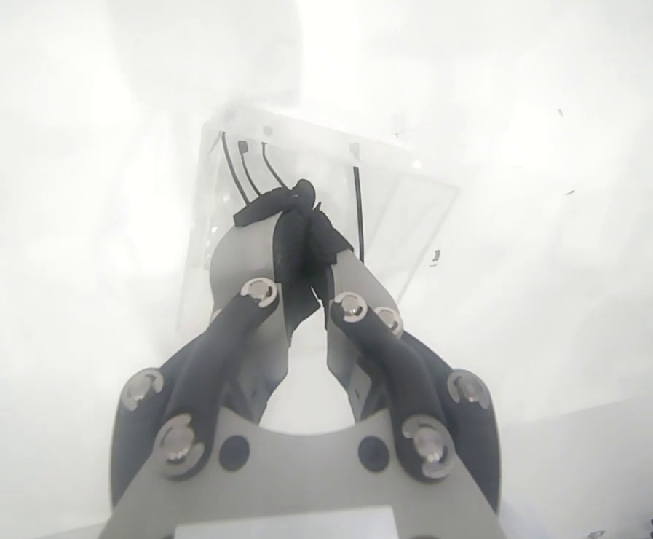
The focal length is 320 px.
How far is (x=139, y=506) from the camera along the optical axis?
59 mm

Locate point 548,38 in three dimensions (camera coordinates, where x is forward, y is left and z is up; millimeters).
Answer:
(129, -94, 98)

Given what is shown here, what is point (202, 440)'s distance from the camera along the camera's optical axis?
0.212 ft

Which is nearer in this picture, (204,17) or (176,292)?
(204,17)

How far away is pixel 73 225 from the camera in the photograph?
0.15m

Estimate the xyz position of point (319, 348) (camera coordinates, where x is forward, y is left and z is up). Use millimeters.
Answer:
(224, 6, -49)

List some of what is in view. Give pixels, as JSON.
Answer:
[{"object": "black zip ties", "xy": [359, 203]}, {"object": "clear box", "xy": [413, 219]}]

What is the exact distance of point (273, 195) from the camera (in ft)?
0.40

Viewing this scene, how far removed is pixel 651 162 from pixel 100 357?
330mm

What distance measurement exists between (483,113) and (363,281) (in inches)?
4.12

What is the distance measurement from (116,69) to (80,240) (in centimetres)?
8.6

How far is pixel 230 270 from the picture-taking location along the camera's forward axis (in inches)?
4.23

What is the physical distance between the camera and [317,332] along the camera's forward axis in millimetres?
215

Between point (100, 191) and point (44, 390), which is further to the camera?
point (44, 390)

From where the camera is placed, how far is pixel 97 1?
100 millimetres

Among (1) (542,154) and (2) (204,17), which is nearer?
(2) (204,17)

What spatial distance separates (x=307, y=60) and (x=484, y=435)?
133mm

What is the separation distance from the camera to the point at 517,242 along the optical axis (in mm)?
194
